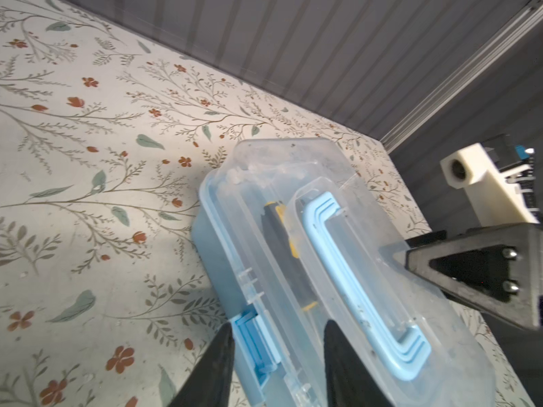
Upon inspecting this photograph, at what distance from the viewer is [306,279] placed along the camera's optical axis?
0.506 feet

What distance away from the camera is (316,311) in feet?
0.474

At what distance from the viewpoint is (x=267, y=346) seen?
15.2cm

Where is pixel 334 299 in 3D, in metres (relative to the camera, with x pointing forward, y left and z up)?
(0.139, -0.038, -0.055)

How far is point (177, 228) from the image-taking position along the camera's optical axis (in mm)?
247

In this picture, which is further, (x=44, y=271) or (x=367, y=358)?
(x=44, y=271)

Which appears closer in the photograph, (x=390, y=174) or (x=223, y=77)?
(x=223, y=77)

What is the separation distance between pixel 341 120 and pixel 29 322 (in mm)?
711

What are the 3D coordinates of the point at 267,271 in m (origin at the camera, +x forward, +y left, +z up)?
(0.160, 0.003, -0.044)

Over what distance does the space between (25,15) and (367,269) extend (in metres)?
0.471

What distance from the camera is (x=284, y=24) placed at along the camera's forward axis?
1.476 feet

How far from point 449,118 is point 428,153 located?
0.324 ft

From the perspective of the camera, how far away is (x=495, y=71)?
559 mm

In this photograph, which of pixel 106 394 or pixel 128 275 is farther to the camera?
pixel 128 275

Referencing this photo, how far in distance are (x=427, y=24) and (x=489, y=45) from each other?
20.8 cm

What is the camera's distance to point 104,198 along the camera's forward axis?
0.742ft

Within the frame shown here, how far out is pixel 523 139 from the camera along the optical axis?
50.4 centimetres

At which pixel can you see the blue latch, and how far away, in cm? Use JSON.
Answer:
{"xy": [255, 338], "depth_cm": 15.7}
